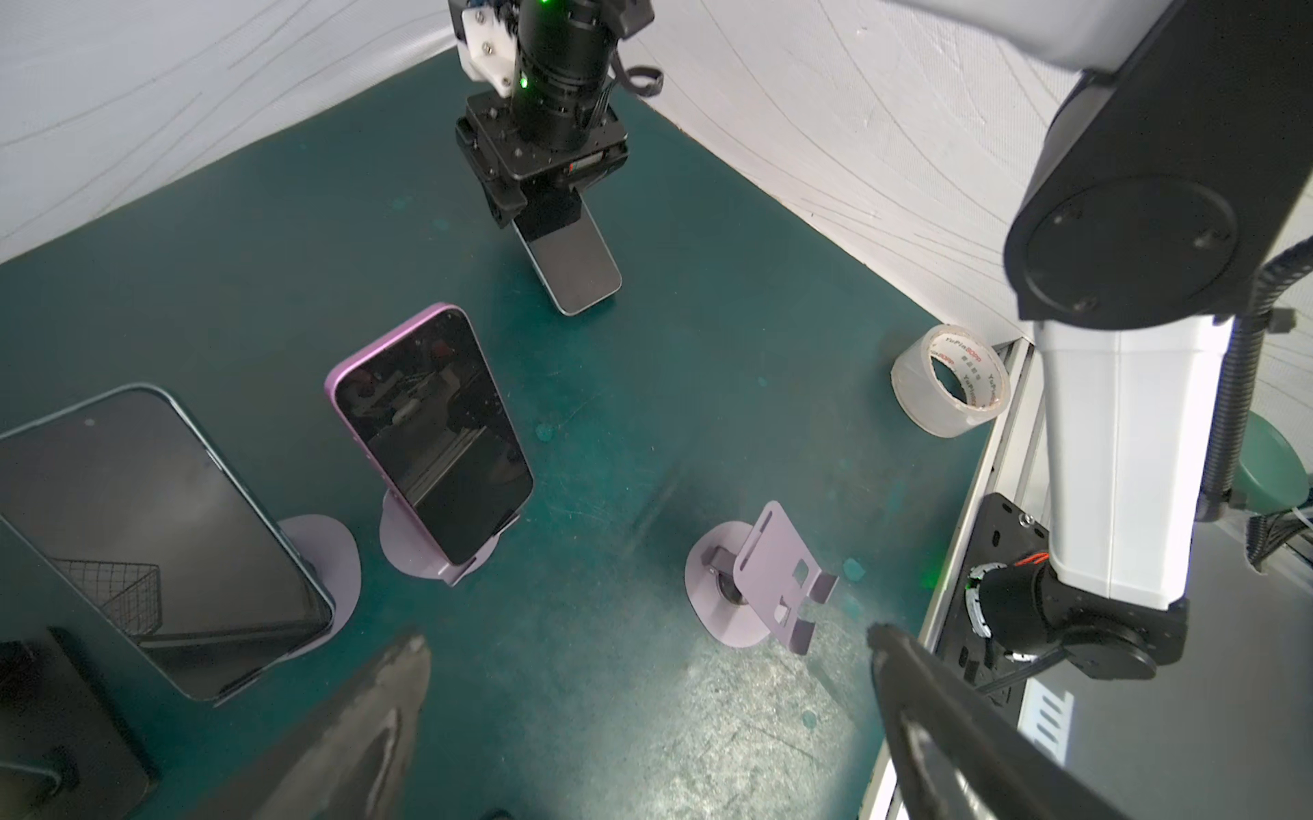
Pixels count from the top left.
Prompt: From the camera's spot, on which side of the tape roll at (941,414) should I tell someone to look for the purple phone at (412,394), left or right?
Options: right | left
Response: left

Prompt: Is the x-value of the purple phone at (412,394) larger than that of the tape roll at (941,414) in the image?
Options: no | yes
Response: no

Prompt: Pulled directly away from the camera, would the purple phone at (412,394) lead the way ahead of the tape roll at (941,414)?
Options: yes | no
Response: no

